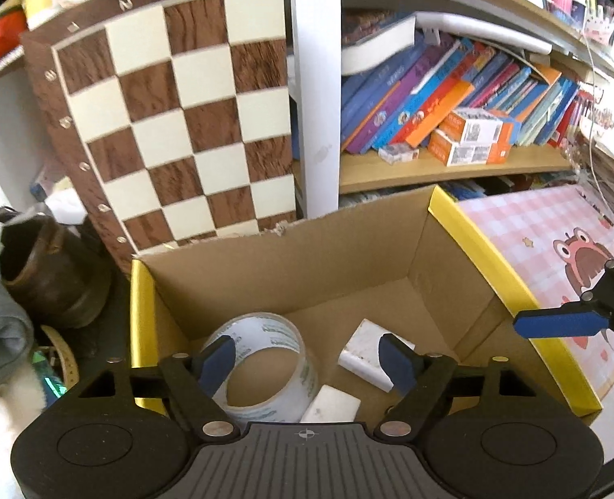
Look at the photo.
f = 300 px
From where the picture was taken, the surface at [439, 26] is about 24 cm away.
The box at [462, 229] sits 21 cm from the camera.
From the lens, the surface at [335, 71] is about 24 cm away.
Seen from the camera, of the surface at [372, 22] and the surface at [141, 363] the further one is the surface at [372, 22].
